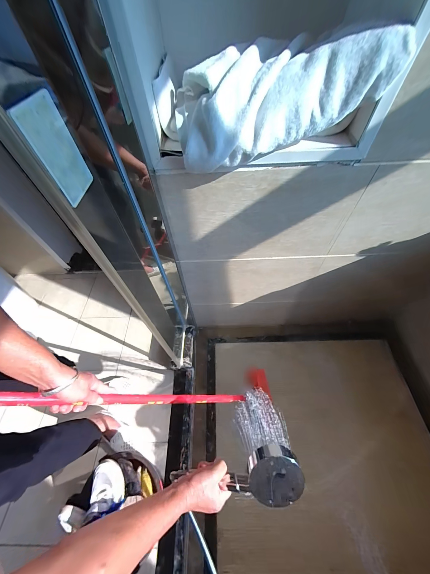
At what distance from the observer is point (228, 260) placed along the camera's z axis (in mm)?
716

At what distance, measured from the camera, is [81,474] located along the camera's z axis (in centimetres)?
86.5

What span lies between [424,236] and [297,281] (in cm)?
37.8

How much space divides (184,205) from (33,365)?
454 mm

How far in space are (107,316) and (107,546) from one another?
111.1cm

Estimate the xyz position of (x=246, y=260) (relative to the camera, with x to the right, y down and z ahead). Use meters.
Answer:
(0.108, -0.090, 0.718)

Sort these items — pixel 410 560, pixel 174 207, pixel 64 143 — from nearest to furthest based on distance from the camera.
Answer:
pixel 64 143 < pixel 174 207 < pixel 410 560

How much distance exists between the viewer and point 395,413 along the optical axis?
87.5cm

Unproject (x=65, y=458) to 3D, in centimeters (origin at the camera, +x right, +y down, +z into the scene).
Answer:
(-44.0, 50.5, 62.2)

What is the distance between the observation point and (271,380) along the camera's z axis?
1006 mm

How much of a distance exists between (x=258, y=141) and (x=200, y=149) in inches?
4.12

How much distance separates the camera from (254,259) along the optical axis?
2.338ft

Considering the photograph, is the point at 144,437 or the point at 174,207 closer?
the point at 174,207

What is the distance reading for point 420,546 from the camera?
2.332 ft

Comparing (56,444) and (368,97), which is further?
(56,444)

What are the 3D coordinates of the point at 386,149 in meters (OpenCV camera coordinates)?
(0.354, -0.282, 0.434)

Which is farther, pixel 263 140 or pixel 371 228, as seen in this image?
pixel 371 228

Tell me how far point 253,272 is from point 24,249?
4.769 feet

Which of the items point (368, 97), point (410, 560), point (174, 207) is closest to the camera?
point (368, 97)

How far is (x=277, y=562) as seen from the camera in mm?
691

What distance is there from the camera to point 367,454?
0.824 meters

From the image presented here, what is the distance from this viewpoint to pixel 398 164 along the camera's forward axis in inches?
17.58

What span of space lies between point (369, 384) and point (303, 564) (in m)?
0.670
